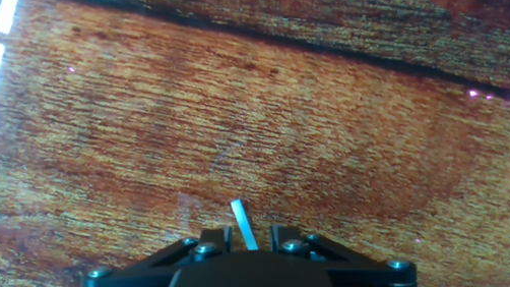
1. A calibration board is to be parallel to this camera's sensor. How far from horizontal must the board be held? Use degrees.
3 degrees
